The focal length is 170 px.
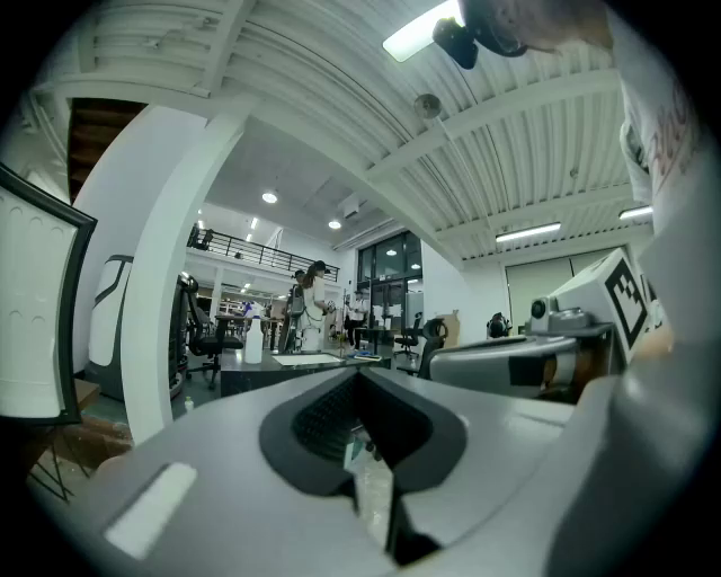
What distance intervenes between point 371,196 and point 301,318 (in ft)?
5.323

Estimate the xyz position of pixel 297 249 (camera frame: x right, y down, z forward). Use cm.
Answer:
(-263.0, -163.8, 696.0)

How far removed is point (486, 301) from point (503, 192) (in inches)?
111.03

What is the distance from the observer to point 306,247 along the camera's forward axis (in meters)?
7.210

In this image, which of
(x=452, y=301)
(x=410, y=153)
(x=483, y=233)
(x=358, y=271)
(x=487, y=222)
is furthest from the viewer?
(x=358, y=271)

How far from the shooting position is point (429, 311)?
4625 millimetres

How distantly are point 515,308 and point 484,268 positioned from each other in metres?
1.236

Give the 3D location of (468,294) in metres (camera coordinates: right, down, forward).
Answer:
(2.845, 0.183, 4.004)

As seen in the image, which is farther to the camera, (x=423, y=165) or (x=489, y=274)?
(x=489, y=274)

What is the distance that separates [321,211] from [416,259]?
408.2cm

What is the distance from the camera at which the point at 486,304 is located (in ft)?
11.904

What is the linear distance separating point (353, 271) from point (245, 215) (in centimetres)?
520.9

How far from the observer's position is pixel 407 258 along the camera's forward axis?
5952 mm

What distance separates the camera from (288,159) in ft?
13.005

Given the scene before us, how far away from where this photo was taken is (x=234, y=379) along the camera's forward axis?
498 mm

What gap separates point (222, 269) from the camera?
4.616m

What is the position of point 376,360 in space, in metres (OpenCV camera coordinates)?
(0.107, 0.444, 0.991)

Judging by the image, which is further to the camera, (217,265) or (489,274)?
(217,265)

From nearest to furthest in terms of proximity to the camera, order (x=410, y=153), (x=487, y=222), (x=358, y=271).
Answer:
(x=410, y=153) → (x=487, y=222) → (x=358, y=271)

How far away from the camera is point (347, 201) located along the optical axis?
210.57 inches

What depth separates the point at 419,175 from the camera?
1742 mm

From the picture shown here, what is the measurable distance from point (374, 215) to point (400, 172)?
4.554 m

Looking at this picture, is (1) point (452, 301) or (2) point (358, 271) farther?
(2) point (358, 271)
